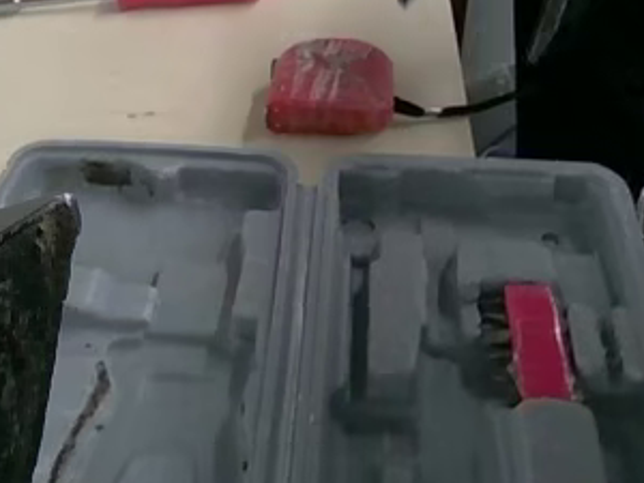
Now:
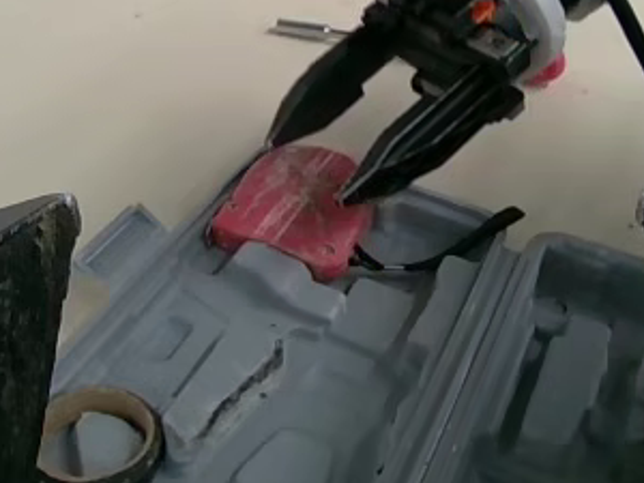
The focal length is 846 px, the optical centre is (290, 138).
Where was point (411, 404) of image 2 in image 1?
[255, 382]
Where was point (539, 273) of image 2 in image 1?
[340, 201]
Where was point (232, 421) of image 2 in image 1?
[75, 470]
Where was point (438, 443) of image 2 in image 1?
[294, 413]
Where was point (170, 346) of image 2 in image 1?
out of view
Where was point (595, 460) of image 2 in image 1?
[443, 373]
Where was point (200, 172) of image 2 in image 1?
out of view
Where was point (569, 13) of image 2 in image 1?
moved
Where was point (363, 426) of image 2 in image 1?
[215, 422]
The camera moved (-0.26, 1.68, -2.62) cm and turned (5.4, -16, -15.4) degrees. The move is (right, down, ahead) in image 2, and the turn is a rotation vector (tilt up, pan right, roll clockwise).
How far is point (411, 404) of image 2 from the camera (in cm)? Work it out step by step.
In image 1: (255, 382)
Lens distortion: small
With the camera's turn undone = (255, 382) rotated by (-5.4, 16, 15.4) degrees = (416, 489)
Shift in y = 489 - 404 = 85 px
Pixels from centre = 489 - 138 = 351 px
Depth = (focal length · move down - pixels from centre · move ahead) / shift = (846 · 1.68 - 351 · (-2.62)) / 85 = (1421.28 - (-919.62)) / 85 = 2340.9 / 85 = 27.5 cm
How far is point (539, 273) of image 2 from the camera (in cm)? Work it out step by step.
In image 1: (340, 201)
Lens distortion: small
With the camera's turn undone = (340, 201) rotated by (-5.4, 16, 15.4) degrees = (555, 332)
Shift in y = 332 - 273 = 59 px
Pixels from centre = 332 - 138 = 194 px
Depth = (focal length · move down - pixels from centre · move ahead) / shift = (846 · 1.68 - 194 · (-2.62)) / 59 = (1421.28 - (-508.28)) / 59 = 1929.56 / 59 = 32.7 cm
